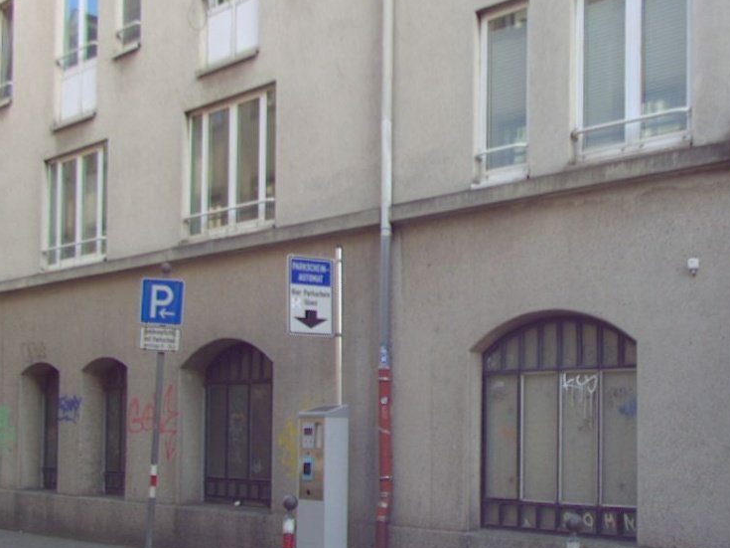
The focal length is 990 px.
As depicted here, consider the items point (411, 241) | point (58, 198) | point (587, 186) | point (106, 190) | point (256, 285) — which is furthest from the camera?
point (58, 198)

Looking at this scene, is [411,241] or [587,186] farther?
[411,241]

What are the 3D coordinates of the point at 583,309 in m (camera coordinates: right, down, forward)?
(1.81, 0.28, 8.12)

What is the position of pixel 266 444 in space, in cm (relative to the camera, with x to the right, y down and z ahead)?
(-129, 219, 1304)

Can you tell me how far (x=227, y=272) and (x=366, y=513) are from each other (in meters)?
3.41

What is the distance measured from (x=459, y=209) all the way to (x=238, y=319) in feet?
10.9

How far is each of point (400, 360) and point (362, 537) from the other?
174 cm

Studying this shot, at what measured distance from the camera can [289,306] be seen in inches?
418

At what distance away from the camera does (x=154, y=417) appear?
12.2 meters

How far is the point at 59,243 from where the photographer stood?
1440cm

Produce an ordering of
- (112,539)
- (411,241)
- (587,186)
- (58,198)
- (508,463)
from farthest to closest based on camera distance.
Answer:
1. (58,198)
2. (112,539)
3. (411,241)
4. (508,463)
5. (587,186)

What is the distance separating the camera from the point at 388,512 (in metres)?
9.25

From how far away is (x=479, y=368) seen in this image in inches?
353

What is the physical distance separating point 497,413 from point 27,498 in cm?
821

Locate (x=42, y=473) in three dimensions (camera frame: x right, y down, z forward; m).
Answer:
(-4.78, 2.89, 14.82)

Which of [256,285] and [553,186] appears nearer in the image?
[553,186]

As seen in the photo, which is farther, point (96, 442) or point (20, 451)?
point (20, 451)

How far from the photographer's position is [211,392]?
1259cm

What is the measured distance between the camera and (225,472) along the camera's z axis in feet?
43.1

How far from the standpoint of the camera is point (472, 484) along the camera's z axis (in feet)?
28.7

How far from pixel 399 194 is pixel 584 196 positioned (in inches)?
82.5

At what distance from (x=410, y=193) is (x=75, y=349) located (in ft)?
20.2

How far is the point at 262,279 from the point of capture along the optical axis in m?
11.0
